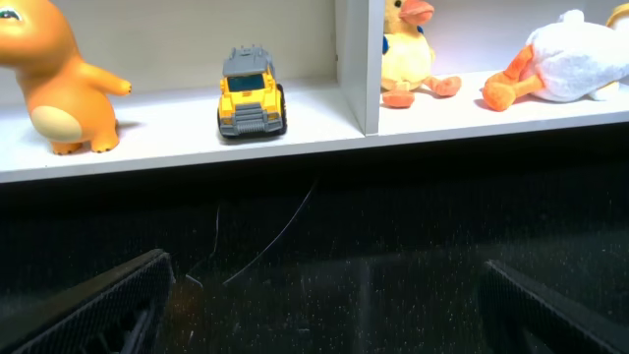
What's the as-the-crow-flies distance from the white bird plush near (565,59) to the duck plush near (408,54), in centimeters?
~14.3 centimeters

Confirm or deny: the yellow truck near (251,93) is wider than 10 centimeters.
Nope

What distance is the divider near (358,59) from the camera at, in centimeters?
~30.3 centimeters

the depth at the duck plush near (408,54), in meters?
~0.345 meters

